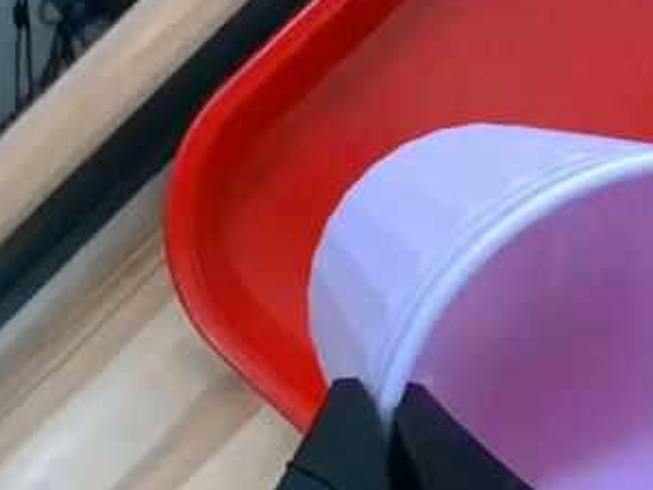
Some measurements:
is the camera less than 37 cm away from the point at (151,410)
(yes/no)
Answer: Yes
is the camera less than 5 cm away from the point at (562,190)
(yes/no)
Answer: No
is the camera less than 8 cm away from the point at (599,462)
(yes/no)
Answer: No
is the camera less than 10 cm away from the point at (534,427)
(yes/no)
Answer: No
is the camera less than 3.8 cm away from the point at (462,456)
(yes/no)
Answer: No
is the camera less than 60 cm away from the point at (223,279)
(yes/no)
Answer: Yes
